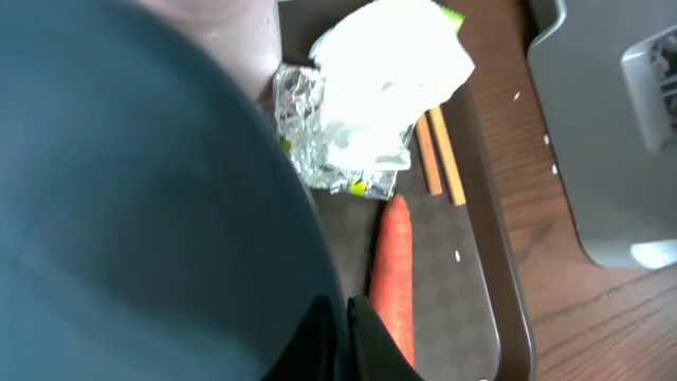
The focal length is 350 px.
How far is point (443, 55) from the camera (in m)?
0.187
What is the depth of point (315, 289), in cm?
9.3
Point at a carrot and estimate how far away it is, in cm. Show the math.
Position in the image: (391, 292)
Opposite edges: (371, 281), (411, 280)
Span in pixels = √((411 − 371)² + (281 − 280)²) = 40 px
True span ≈ 2.2 cm
Distance from the camera = focal length × true span ÷ span in pixels = 350 × 2.2 ÷ 40 = 19.3 cm
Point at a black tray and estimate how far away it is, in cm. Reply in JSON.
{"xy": [471, 323], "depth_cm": 21.5}
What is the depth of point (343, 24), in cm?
17.5
